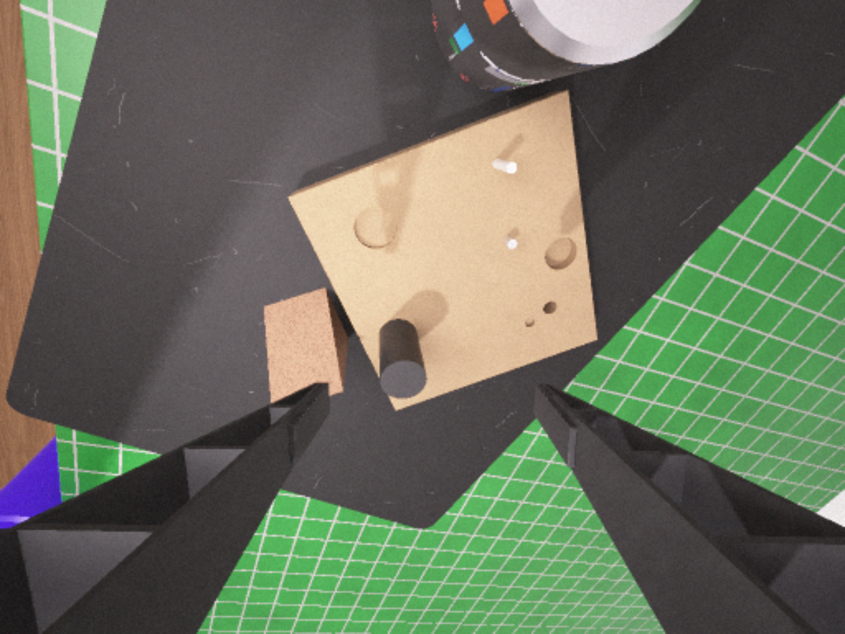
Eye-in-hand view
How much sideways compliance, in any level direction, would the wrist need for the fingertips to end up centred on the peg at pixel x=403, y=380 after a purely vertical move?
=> 2.7 centimetres.
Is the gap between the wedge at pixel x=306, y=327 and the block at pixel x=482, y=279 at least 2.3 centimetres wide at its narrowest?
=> No.
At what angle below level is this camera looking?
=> 62 deg.
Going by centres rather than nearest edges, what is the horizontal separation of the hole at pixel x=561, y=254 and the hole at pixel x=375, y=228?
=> 11.9 centimetres.
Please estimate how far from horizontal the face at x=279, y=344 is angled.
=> 55 deg.
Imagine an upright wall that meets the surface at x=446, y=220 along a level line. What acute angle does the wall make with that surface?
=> 90 deg.
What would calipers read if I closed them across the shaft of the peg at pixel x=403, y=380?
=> 2.6 centimetres.
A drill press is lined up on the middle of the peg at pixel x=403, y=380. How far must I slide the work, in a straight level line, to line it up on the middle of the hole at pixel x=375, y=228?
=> 7.5 centimetres.
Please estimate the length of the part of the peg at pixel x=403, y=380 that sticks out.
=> 4.9 centimetres.
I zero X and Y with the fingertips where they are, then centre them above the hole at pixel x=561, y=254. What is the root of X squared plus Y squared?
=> 10.2 centimetres.
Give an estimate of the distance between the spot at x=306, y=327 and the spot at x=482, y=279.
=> 11.9 centimetres.
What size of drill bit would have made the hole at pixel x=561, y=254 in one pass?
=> 2.1 centimetres.
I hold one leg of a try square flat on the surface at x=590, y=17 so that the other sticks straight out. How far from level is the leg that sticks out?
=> 90 deg.
